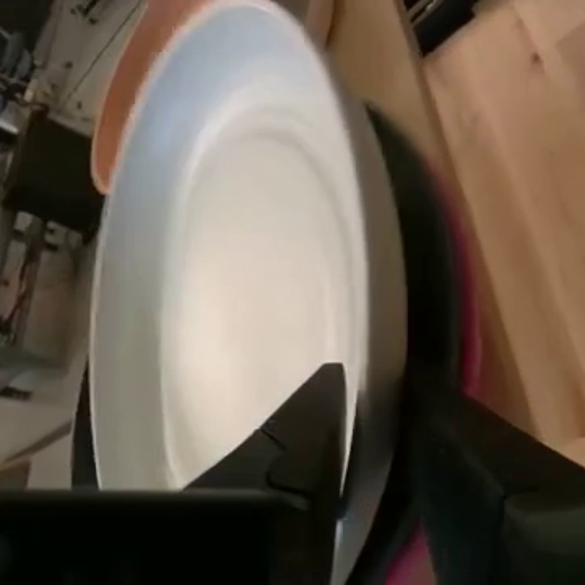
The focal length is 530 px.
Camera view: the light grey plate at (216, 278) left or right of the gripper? left
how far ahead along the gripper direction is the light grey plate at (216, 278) 3.8 in
